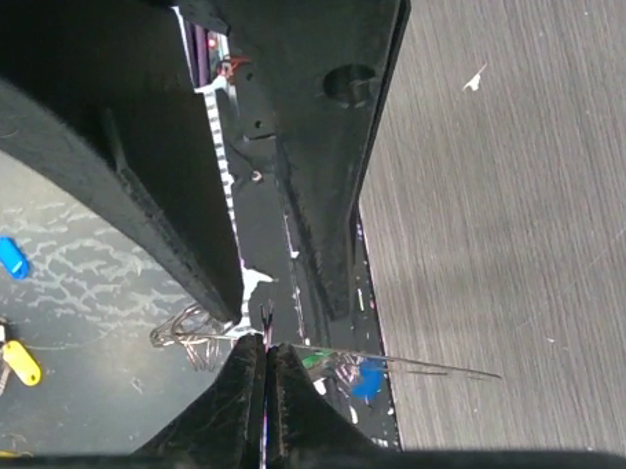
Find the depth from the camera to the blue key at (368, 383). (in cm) 45.5
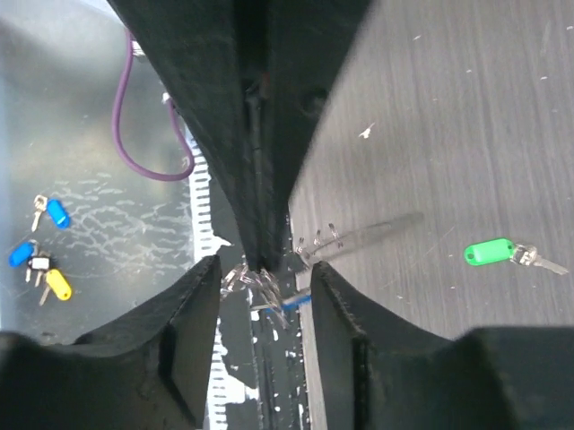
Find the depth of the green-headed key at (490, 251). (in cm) 41.7
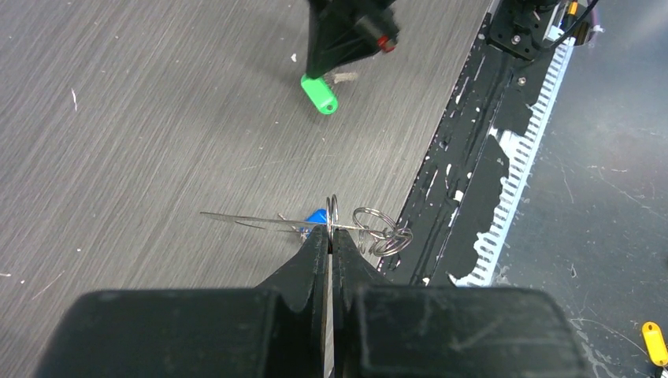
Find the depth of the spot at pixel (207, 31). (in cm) 39.2
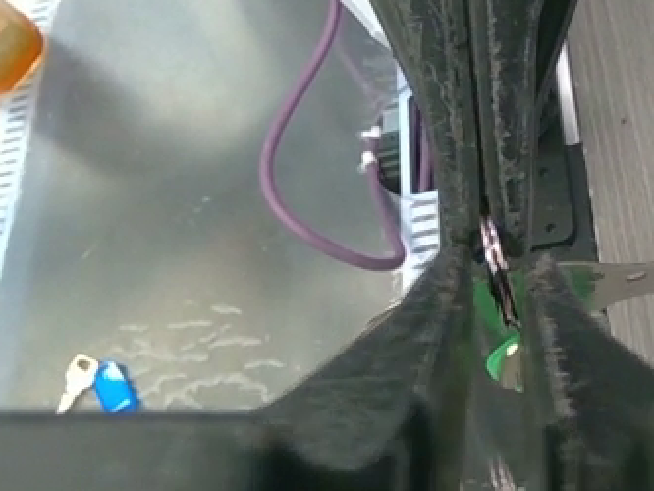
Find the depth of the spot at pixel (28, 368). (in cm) 68.0
